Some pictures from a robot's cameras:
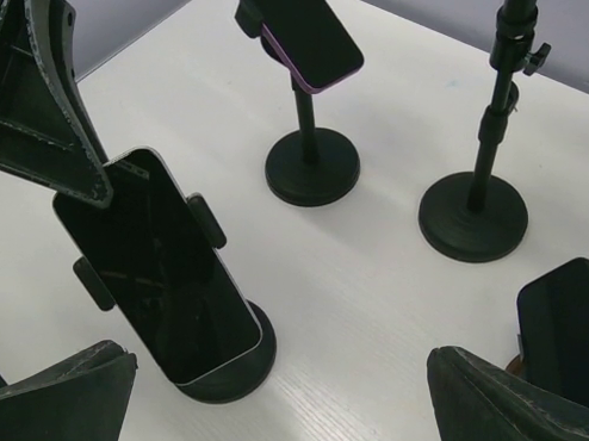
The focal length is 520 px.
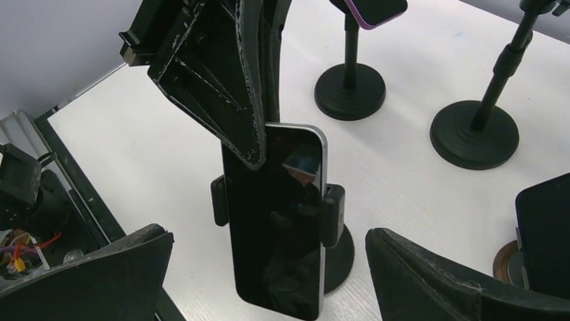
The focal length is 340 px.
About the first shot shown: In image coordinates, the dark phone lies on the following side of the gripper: right.
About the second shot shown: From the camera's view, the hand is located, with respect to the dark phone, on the left.
